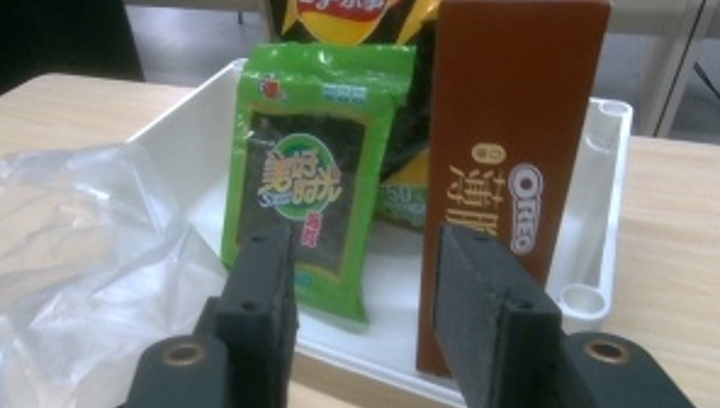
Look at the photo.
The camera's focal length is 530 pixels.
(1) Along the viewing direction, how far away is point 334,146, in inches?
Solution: 11.9
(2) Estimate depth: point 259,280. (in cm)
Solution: 8.2
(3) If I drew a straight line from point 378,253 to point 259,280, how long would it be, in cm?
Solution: 27.9
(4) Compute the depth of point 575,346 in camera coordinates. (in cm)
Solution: 7.2
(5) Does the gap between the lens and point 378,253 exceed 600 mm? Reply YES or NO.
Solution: NO
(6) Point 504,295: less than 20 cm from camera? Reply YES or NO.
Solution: YES
